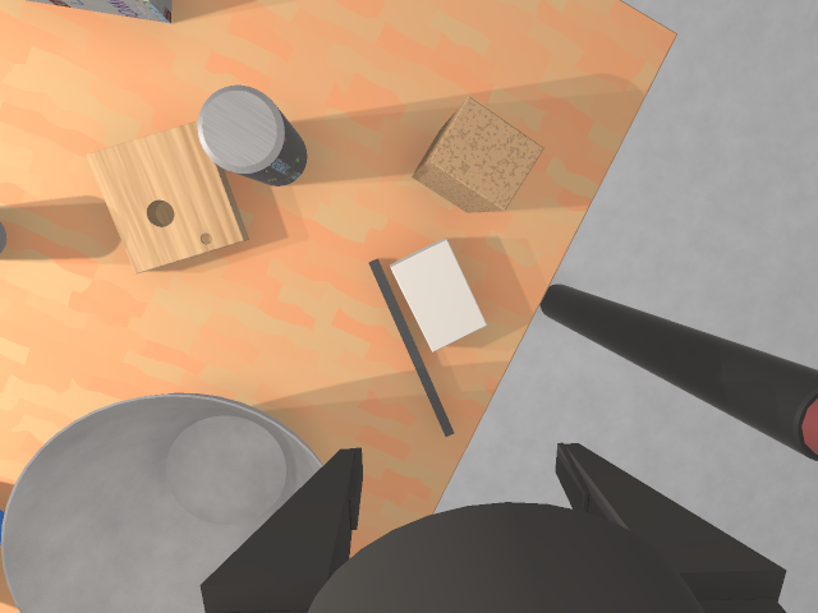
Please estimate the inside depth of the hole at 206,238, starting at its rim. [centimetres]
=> 0.4
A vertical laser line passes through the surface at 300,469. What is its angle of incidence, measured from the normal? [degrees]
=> 58
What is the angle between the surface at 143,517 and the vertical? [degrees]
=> 32
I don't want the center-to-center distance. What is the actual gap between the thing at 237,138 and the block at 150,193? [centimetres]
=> 2.1
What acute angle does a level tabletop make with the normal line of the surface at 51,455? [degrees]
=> 19
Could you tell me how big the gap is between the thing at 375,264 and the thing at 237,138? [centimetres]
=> 9.6
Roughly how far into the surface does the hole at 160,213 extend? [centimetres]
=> 1.9
